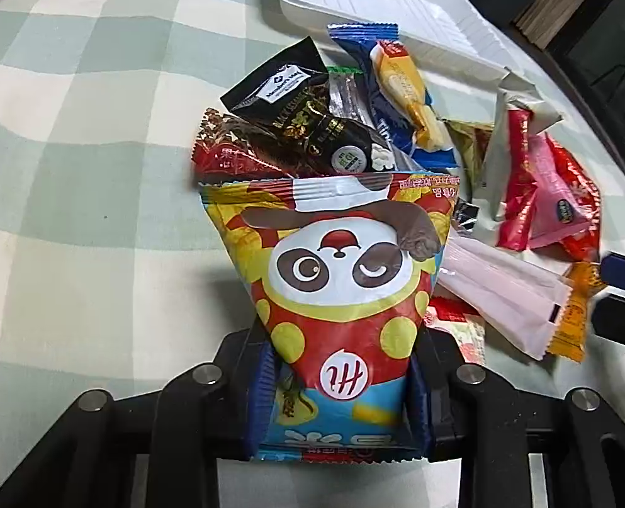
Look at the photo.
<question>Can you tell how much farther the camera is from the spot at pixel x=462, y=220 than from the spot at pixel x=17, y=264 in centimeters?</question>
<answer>9.5 cm.</answer>
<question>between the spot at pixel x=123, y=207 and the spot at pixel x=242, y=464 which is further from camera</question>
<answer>The spot at pixel x=123, y=207.</answer>
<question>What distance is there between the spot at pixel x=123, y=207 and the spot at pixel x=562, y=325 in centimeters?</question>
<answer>26.2 cm.</answer>
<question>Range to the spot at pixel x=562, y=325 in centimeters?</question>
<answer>20.9 cm.</answer>
